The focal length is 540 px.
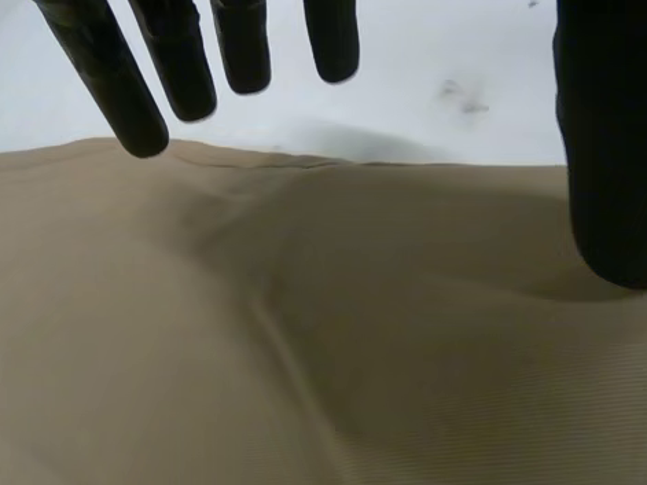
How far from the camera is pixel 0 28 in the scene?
565mm

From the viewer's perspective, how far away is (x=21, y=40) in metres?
0.535

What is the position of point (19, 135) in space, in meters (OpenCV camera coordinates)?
(-0.256, -0.091, 0.458)

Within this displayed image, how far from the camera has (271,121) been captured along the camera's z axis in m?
0.290

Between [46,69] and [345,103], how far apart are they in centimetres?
35.0

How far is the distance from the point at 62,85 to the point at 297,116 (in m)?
0.290

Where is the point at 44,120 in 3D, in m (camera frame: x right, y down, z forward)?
(-0.234, -0.103, 0.455)

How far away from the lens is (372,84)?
0.922 feet

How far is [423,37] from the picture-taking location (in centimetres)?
28.8

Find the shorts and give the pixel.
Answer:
[309,385]

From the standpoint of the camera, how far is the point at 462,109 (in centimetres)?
25.6

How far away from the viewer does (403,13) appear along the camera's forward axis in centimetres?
30.3

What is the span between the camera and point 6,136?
0.464 m
